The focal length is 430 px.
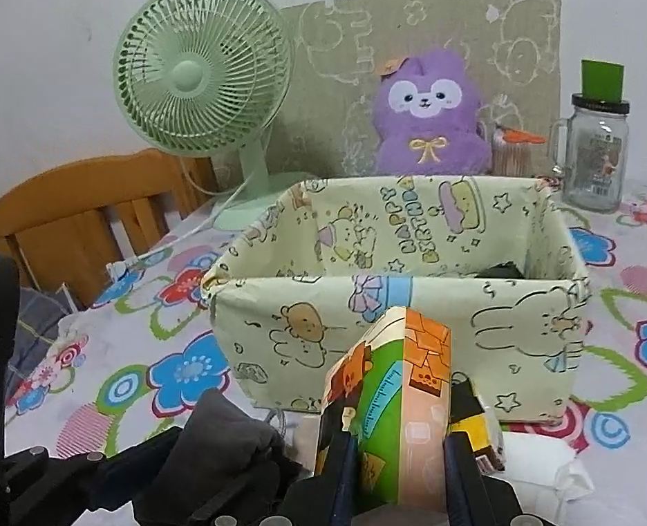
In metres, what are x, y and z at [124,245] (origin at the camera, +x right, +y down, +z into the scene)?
(-0.443, -0.053, 0.877)

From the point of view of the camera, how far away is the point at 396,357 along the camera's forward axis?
0.13m

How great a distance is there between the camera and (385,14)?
0.54 m

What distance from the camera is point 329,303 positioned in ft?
0.64

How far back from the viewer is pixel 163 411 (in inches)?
11.20

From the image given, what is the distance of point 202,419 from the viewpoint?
0.549 feet

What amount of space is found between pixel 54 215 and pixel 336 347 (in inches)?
36.64

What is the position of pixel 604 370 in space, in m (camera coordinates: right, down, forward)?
(0.186, 0.067, 0.232)

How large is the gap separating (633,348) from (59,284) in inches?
46.06

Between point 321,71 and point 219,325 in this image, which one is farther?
point 321,71

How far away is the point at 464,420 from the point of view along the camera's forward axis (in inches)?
6.97

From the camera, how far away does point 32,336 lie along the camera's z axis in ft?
2.63

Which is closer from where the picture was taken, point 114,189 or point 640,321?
point 640,321

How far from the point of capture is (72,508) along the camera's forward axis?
116 millimetres

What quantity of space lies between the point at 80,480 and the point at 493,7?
64.6 cm

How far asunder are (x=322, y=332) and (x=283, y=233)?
123 millimetres

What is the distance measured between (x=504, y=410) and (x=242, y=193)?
47.3cm

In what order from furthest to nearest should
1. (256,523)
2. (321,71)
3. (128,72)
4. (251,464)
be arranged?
(321,71) → (128,72) → (251,464) → (256,523)

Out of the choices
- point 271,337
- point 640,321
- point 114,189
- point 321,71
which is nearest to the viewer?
point 271,337

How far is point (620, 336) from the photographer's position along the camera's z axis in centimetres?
25.5

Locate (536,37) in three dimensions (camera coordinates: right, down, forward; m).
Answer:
(0.273, -0.332, 0.484)

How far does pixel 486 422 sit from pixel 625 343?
161mm

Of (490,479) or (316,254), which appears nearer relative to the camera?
(490,479)
